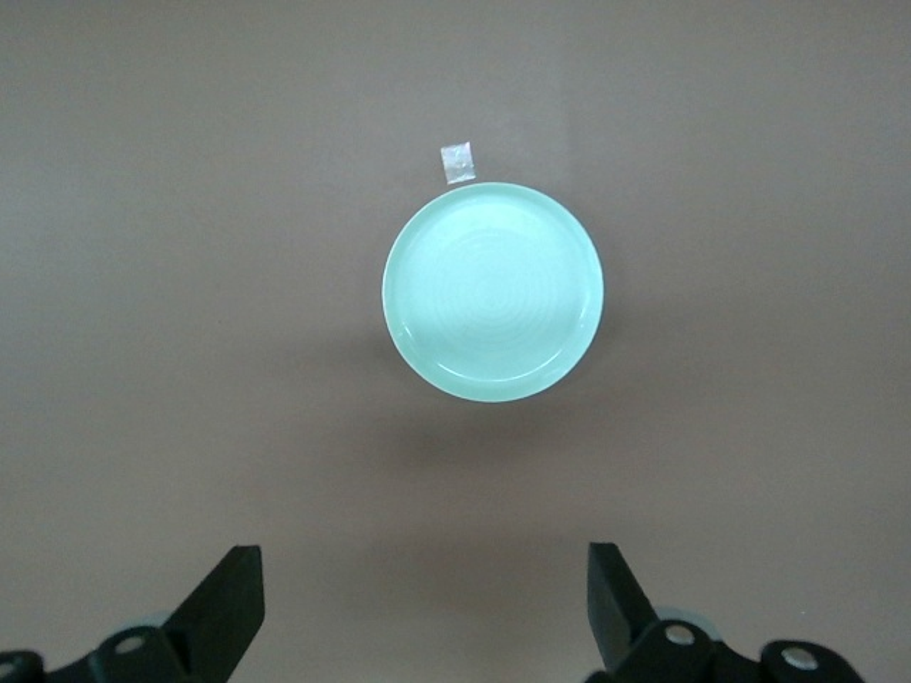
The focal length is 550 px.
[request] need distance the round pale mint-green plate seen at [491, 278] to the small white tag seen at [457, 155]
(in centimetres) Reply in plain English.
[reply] Going straight from the round pale mint-green plate seen at [491, 278] to the small white tag seen at [457, 155] covers 10.3 centimetres.
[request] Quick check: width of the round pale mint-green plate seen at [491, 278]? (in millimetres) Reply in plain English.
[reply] The estimated width of the round pale mint-green plate seen at [491, 278] is 184 millimetres.
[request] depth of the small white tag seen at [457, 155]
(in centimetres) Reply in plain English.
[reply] The distance from the camera to the small white tag seen at [457, 155] is 44.8 centimetres.
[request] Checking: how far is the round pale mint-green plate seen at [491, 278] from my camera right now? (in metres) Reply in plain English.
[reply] The range from the camera to the round pale mint-green plate seen at [491, 278] is 0.467 metres.
